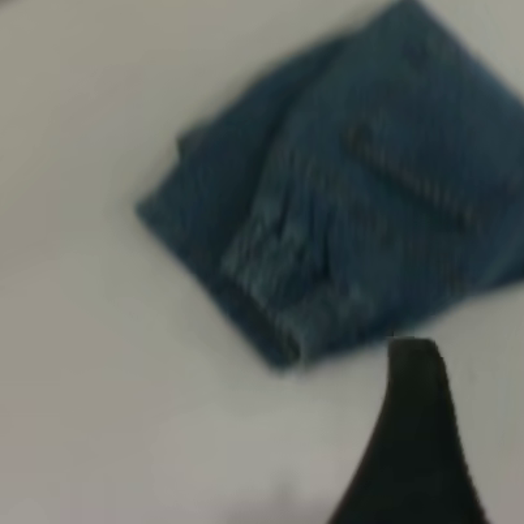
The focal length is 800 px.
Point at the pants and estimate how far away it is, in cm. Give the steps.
Position in the image: (376, 184)
Opposite edges: (231, 319), (500, 82)
Size in the image = √((500 - 231)² + (319 - 82)²) = 359 px
Physical size ≈ 26.3 cm
Distance = focal length · physical size / size in the image = 800 · 26.3 / 359 = 58.6 cm
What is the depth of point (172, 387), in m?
0.556
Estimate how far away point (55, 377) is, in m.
0.553
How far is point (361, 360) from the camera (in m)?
0.570
